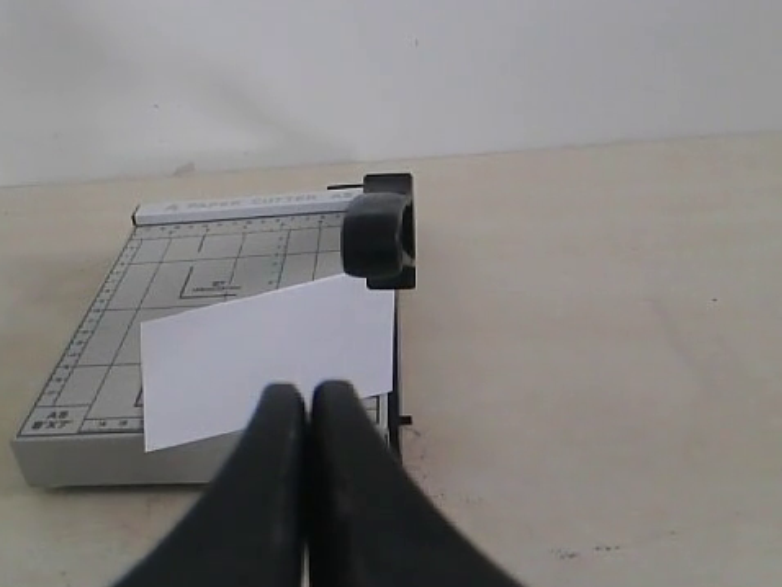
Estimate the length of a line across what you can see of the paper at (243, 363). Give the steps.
Real size ≈ 13.0 cm
Edges: (143, 387), (393, 328)
Size in pixels = √((393 - 143)² + (387 - 328)²) = 257 px
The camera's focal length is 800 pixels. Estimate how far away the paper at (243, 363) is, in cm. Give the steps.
Distance = focal length × real size / size in pixels = 800 × 13.0 / 257 = 40.5 cm
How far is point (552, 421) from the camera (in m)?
0.401
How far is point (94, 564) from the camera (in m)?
0.362
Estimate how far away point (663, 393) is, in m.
0.408
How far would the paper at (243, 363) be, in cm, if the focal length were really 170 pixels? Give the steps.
Distance = focal length × real size / size in pixels = 170 × 13.0 / 257 = 8.6 cm
